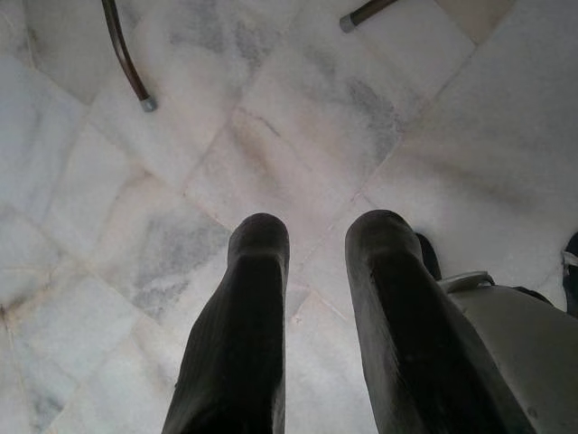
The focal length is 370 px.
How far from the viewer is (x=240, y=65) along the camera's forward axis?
2.016 feet

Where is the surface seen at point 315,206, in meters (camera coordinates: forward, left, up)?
(0.602, -0.038, 0.016)

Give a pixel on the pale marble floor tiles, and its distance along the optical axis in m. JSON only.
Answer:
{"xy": [298, 118], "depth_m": 0.602}

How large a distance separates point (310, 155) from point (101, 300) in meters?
0.478

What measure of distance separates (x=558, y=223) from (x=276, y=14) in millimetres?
539

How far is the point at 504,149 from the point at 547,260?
175mm

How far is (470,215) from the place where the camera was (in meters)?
0.557

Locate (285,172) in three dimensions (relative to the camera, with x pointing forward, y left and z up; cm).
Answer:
(61.0, 1.1, 7.2)

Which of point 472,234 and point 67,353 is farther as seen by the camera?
point 67,353

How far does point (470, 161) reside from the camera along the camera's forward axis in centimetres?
55.4

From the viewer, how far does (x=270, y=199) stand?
616mm

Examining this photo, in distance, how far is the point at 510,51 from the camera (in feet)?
1.759

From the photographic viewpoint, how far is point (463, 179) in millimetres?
557

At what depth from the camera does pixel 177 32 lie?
0.632 meters

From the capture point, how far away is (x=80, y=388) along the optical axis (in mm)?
713

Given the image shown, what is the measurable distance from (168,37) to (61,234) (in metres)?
0.422

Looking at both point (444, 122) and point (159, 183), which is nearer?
point (444, 122)

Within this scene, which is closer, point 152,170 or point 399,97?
point 399,97
